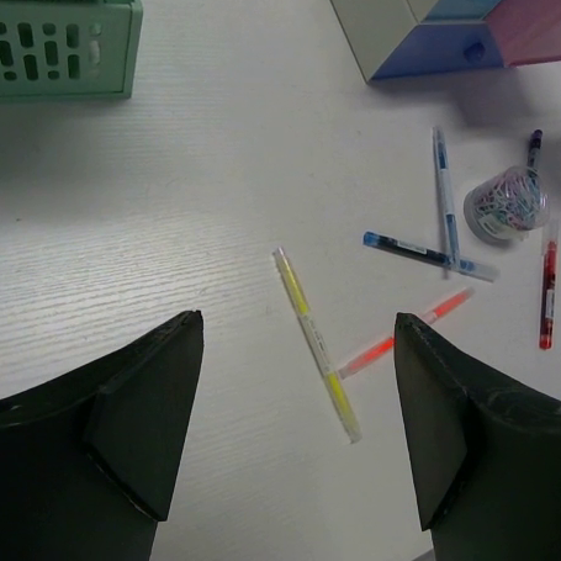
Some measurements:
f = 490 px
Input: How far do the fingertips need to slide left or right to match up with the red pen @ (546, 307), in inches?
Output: 9 in right
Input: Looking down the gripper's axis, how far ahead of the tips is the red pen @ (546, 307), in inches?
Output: 7 in
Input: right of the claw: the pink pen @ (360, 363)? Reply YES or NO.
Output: YES
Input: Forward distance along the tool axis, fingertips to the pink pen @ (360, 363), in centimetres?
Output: 10 cm
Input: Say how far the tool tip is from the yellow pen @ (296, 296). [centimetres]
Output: 21 cm
